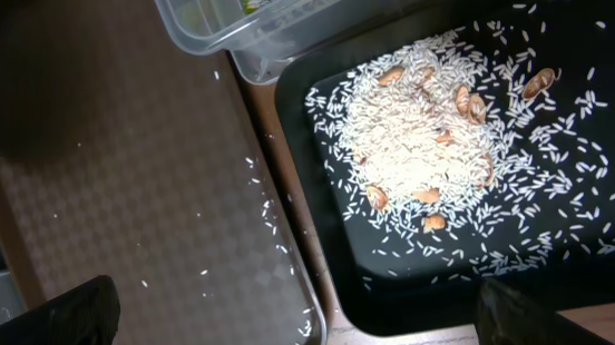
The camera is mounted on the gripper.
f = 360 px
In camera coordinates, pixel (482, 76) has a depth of 9.3 in.
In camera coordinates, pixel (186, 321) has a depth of 12.4 in.
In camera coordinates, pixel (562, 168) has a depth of 9.2 in.
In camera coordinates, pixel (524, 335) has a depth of 3.0 in.
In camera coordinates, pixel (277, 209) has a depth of 11.1 in.
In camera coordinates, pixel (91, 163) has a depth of 12.7 in.
